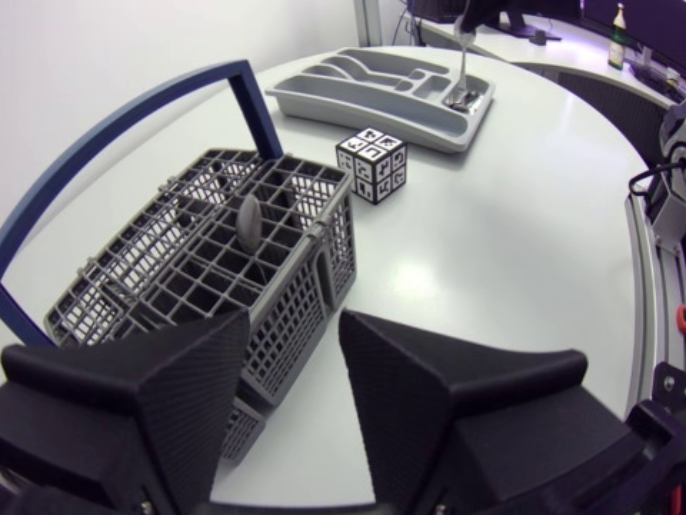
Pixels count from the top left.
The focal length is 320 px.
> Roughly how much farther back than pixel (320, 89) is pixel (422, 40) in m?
0.649 m
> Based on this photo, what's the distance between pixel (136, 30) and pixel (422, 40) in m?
1.196 m
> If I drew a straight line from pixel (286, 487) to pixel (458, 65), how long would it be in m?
0.874 m
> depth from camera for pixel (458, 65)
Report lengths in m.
0.679 m
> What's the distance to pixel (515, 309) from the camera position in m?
0.274 m
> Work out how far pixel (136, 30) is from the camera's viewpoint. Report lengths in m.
0.446 m
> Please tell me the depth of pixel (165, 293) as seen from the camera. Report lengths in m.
0.168 m
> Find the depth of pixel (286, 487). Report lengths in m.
0.196 m
